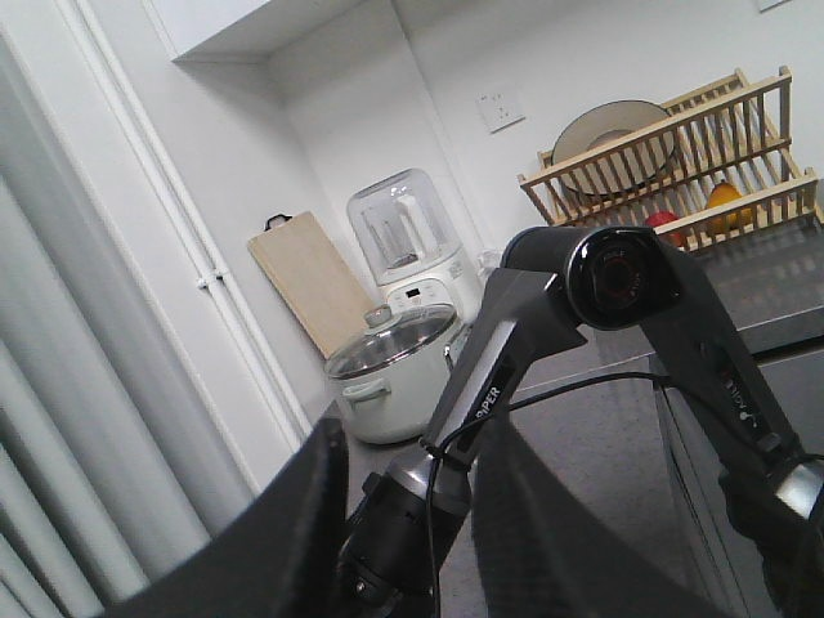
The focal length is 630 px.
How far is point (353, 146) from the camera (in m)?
1.421
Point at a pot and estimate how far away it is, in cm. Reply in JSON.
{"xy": [393, 374], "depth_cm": 90.6}
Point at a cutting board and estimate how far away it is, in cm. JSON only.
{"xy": [310, 276], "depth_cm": 128.1}
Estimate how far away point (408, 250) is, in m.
1.312
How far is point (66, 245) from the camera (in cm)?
84.1
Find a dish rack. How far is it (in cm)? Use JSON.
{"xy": [683, 169], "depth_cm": 114.5}
